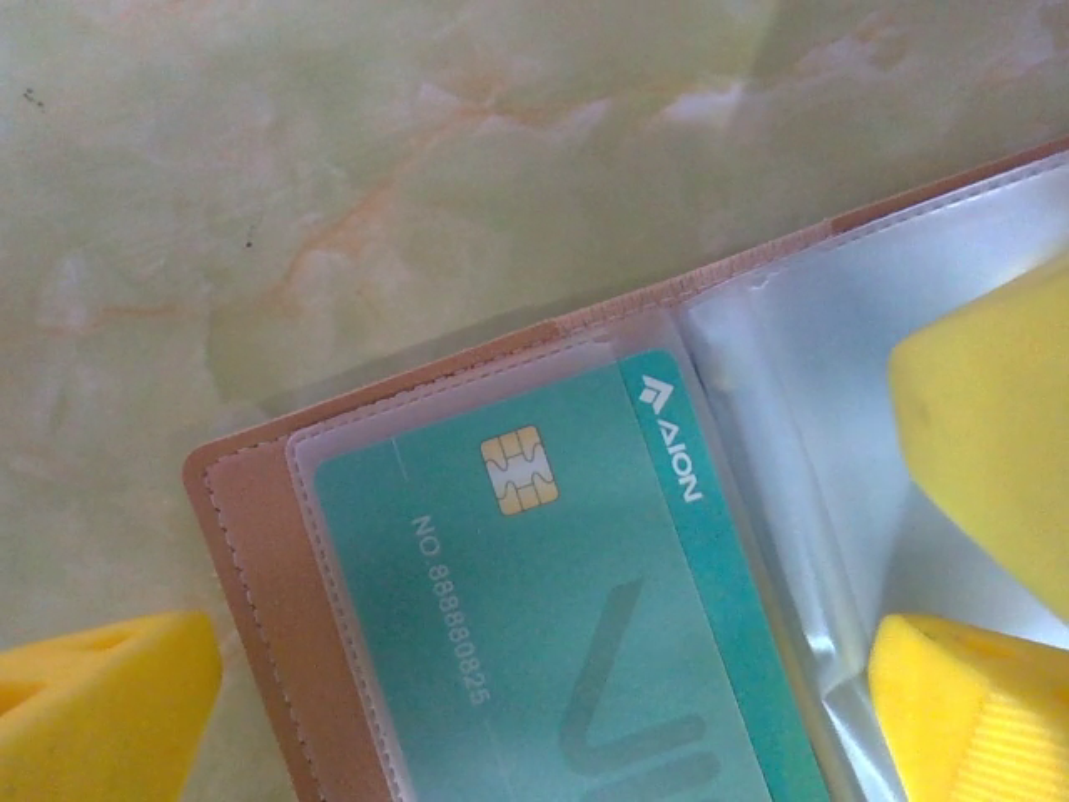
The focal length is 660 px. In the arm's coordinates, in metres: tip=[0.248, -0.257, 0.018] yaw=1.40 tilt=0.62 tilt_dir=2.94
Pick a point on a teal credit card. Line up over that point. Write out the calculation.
Teal credit card: at (552, 585)
Spot straight below the gripper: (542, 605)
Error right in the image ≈ 0.001 m
Error up in the image ≈ 0.004 m
Image right, in the arm's axes = (cos(yaw), sin(yaw)) = (cos(1.40), sin(1.40)) = (0.170, 0.985)
Image up, in the arm's axes = (-sin(yaw), cos(yaw)) = (-0.985, 0.170)
Move = error right · image right + error up · image up = 0.001 · (0.170, 0.985) + 0.004 · (-0.985, 0.170) = (-0.004, 0.002) m
New position = tip + move = (0.248, -0.257) + (-0.004, 0.002) = (0.244, -0.255) m
Distance to move = √((-0.004)² + 0.002²) = 0.004 m
Lined up already (within 0.02 m)? 0.004 < 0.02, so yes
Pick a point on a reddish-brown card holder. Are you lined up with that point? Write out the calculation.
Reddish-brown card holder: at (251, 552)
Spot straight below the gripper: (542, 605)
Error right in the image ≈ -0.044 m
Error up in the image ≈ 0.007 m
Image right, in the arm's axes = (cos(yaw), sin(yaw)) = (cos(1.40), sin(1.40)) = (0.170, 0.985)
Image up, in the arm's axes = (-sin(yaw), cos(yaw)) = (-0.985, 0.170)
Move = error right · image right + error up · image up = -0.044 · (0.170, 0.985) + 0.007 · (-0.985, 0.170) = (-0.014, -0.042) m
New position = tip + move = (0.248, -0.257) + (-0.014, -0.042) = (0.234, -0.299) m
Distance to move = √((-0.014)² + (-0.042)²) = 0.044 m
Lined up (within 0.02 m)? 0.044 ≥ 0.02, so no
